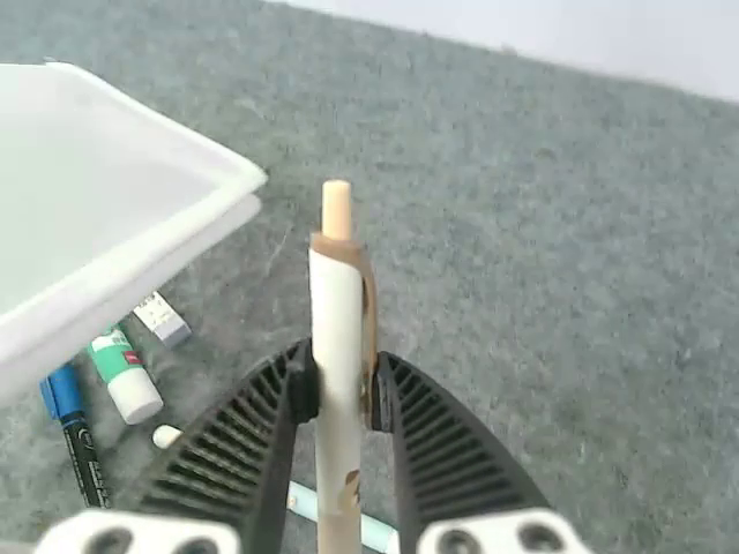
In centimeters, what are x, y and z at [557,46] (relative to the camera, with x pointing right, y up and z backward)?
(16.0, 21.0, -47.4)

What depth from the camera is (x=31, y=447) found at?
275 millimetres

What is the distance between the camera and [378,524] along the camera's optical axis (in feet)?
0.827

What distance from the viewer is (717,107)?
1.386ft

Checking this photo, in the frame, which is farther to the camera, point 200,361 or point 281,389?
point 200,361

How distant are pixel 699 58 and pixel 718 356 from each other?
27.9 cm

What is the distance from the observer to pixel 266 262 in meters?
0.334

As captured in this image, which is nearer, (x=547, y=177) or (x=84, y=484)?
(x=84, y=484)

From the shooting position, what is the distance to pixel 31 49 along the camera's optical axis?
47.3cm

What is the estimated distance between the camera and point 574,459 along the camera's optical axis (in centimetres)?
27.0

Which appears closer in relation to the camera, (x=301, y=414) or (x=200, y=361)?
(x=301, y=414)

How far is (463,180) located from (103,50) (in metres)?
0.354

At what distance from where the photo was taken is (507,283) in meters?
0.324

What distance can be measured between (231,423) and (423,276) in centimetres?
23.5

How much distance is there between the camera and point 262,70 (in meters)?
0.467

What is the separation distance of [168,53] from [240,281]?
10.85 inches

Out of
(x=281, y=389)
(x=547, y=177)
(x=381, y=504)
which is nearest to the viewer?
(x=281, y=389)

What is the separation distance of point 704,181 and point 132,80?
1.527ft

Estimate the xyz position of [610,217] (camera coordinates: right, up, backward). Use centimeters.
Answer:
(15.5, 4.1, -35.3)

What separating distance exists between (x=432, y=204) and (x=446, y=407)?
26.6 centimetres

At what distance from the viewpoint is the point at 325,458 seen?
0.132 metres

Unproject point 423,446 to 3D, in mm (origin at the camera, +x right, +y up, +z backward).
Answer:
(8, -32, -98)

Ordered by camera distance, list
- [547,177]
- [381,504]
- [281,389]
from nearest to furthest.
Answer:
[281,389], [381,504], [547,177]
